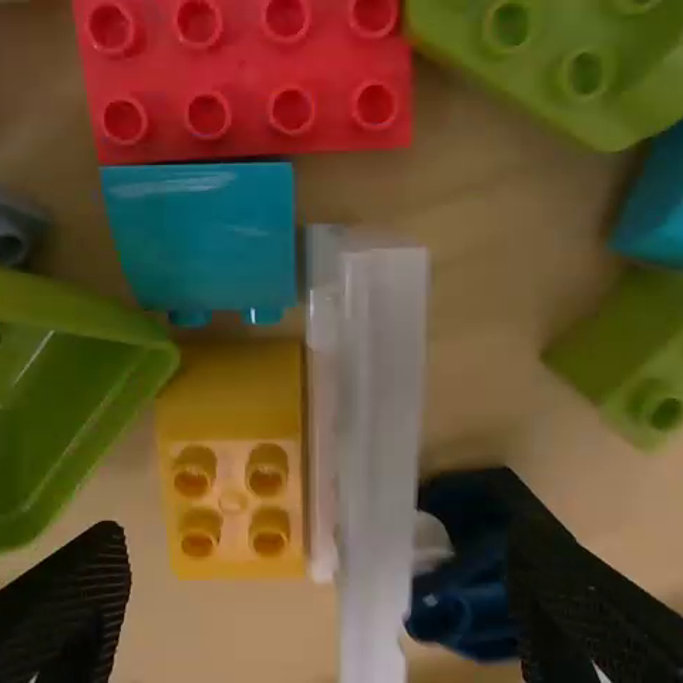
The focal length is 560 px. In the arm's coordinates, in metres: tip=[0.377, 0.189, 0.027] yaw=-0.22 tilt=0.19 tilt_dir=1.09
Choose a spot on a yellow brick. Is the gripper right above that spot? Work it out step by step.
Yellow brick: pixel (232, 463)
Going straight down, the gripper lands at: (311, 471)
Error right in the picture ≈ -0.017 m
Error up in the picture ≈ 0.002 m
Picture right, in the arm's axes = (cos(yaw), sin(yaw)) = (cos(-0.22), sin(-0.22)) = (0.976, -0.218)
Picture up, in the arm's axes = (-sin(yaw), cos(yaw)) = (0.218, 0.976)
Move = error right × picture right + error up × picture up = -0.017 × (0.976, -0.218) + 0.002 × (0.218, 0.976) = (-0.016, 0.006) m
Target = tip + move = (0.377, 0.189) + (-0.016, 0.006) = (0.361, 0.195) m
Distance to move = √((-0.016)² + 0.006²) = 0.017 m
Lined up (within 0.02 m)? 0.017 < 0.02, so yes
